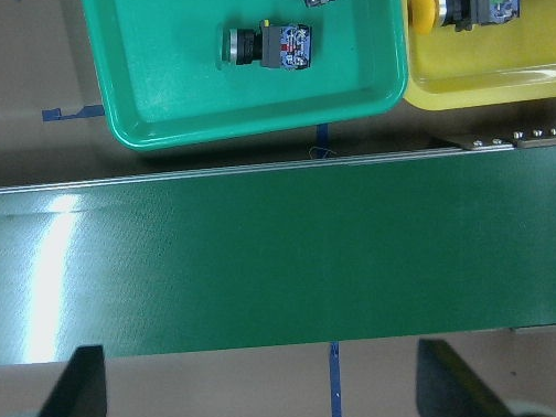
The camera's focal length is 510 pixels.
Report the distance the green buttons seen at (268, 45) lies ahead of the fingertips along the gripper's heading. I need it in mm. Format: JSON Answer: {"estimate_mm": 268}
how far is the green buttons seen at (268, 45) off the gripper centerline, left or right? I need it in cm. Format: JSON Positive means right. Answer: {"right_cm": 2.7}
